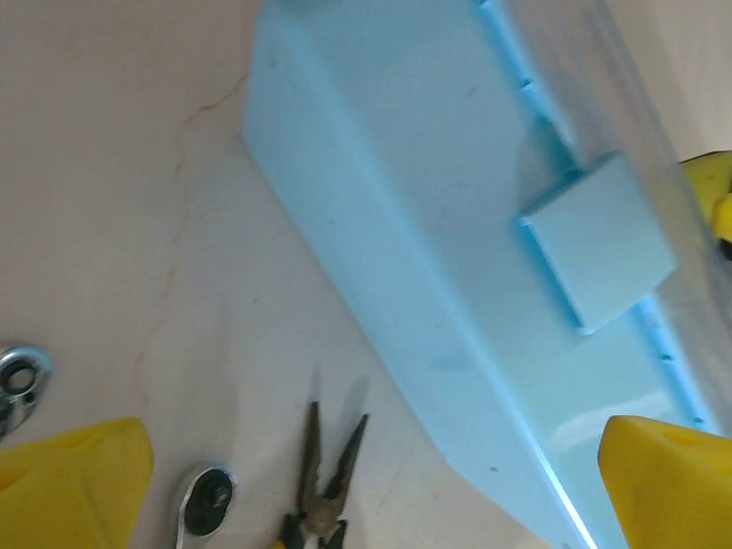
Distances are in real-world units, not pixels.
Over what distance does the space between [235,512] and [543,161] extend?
0.218 metres

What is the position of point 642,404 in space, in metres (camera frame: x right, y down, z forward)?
(0.105, 0.050, 0.170)

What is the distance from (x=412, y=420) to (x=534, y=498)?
0.115 m

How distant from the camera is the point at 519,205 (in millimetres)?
154

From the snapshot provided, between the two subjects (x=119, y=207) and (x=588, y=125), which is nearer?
(x=588, y=125)

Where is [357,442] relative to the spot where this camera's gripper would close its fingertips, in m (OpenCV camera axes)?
(-0.007, 0.063, 0.168)

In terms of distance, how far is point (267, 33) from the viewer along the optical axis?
0.487 ft

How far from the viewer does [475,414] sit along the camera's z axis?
0.614 ft

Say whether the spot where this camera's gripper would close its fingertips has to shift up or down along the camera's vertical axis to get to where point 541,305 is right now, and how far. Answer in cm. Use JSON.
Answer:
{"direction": "up", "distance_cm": 2.4}

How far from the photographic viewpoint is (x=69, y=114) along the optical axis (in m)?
0.218

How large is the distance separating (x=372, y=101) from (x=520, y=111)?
53 millimetres

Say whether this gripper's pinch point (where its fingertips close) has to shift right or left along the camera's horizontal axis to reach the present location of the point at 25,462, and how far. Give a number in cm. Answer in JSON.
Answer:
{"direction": "left", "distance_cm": 5.7}

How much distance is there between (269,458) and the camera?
0.241 meters

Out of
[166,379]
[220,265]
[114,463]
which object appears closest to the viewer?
[114,463]

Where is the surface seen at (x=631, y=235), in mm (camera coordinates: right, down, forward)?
(94, -14, 157)

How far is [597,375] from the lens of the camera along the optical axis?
0.535ft

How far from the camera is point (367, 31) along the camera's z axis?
0.145 metres

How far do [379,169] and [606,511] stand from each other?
15.0 centimetres

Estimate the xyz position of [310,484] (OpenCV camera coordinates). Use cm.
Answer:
(-3.0, 11.4, 24.2)

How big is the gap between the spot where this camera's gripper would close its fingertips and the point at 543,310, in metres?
0.090

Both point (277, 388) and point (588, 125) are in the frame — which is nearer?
point (588, 125)

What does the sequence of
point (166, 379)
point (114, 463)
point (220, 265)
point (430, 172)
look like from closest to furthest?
1. point (114, 463)
2. point (430, 172)
3. point (166, 379)
4. point (220, 265)

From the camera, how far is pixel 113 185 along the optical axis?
0.224 meters

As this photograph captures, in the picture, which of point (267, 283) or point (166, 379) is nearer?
point (166, 379)

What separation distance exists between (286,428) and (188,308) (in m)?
0.084

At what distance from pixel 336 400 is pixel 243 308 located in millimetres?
78

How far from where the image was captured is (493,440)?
0.607 ft
